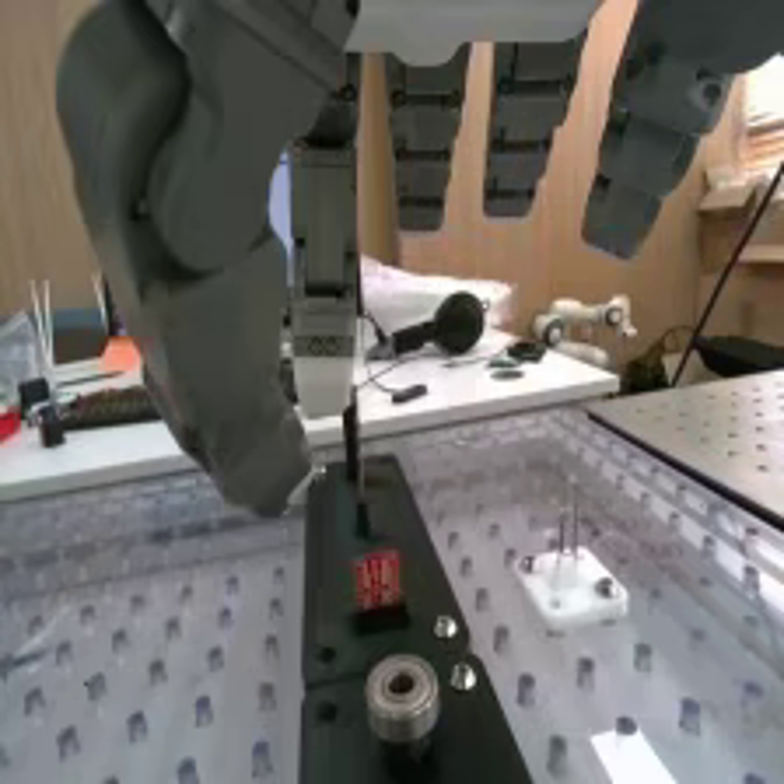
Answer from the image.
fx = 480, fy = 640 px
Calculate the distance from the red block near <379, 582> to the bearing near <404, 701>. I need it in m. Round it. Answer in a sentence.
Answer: In the real scene, the red block near <379, 582> and the bearing near <404, 701> are separated by 0.06 m, point to point.
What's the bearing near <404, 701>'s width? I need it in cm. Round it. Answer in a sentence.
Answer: The real width of the bearing near <404, 701> is roughly 2 cm.
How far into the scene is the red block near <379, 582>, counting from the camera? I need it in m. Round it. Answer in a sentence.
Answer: The camera is separated from the red block near <379, 582> by 0.21 m.
